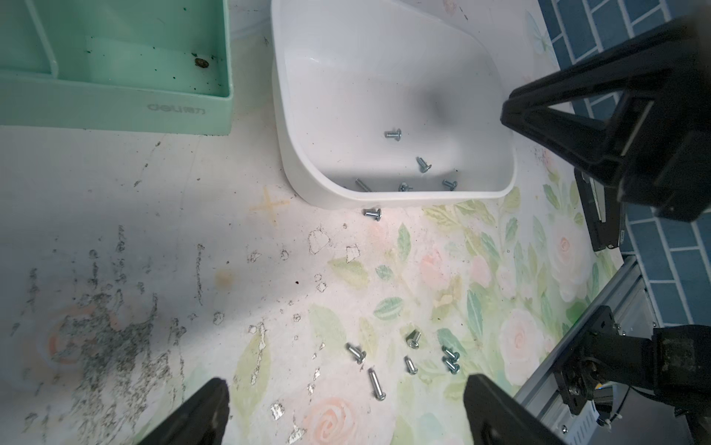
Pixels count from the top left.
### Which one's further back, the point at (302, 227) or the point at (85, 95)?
the point at (302, 227)

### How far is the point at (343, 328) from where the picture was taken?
22.1 cm

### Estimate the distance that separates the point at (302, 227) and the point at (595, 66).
20.9 cm

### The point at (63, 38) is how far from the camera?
15.5 cm

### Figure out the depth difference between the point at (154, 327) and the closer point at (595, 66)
2.6 cm

